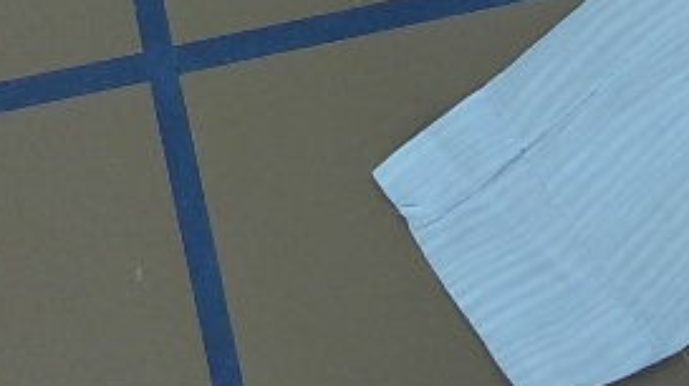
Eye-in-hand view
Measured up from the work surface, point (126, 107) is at 0 centimetres.
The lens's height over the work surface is 40 centimetres.
